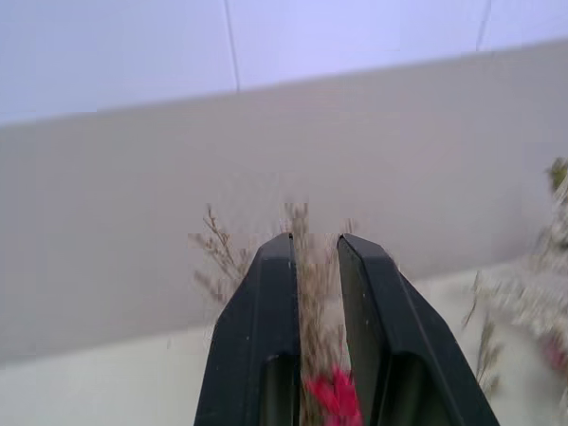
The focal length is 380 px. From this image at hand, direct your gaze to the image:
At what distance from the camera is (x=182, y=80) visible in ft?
1.73

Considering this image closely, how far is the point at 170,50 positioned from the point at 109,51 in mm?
77

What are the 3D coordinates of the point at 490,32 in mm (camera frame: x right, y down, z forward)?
(318, -278, 576)

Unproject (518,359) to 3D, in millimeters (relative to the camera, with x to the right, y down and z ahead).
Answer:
(159, 100, 250)

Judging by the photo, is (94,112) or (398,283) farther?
(94,112)

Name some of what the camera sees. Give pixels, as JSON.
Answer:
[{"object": "daisy", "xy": [336, 394]}]

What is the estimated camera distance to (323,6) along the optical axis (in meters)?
0.50

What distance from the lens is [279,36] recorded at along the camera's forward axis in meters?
0.51

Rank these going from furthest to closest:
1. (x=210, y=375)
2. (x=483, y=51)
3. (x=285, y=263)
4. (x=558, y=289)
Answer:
(x=483, y=51)
(x=558, y=289)
(x=285, y=263)
(x=210, y=375)

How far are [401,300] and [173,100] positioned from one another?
0.54m

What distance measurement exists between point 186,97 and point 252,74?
10.2cm

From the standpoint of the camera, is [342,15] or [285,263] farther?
[342,15]

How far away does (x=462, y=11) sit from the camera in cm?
54.6

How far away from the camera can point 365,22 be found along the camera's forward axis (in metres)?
0.53

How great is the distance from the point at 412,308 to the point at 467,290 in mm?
258

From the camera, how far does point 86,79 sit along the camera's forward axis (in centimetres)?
49.8

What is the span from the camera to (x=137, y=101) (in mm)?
533

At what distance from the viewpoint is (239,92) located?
597 mm
